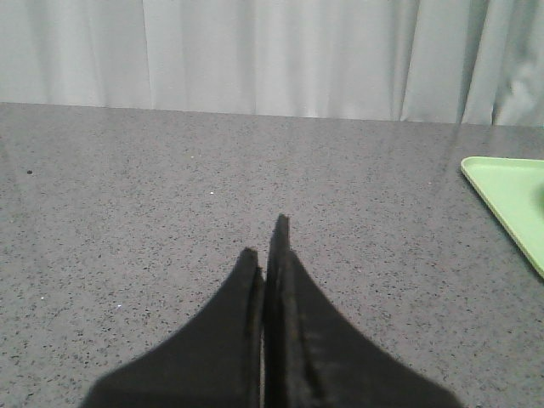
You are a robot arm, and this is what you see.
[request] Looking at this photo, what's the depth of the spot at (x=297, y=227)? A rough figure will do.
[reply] 45 centimetres
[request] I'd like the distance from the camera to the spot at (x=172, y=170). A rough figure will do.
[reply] 56 centimetres
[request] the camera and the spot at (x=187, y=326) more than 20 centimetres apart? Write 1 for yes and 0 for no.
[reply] 0
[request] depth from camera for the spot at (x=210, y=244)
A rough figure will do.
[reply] 42 centimetres
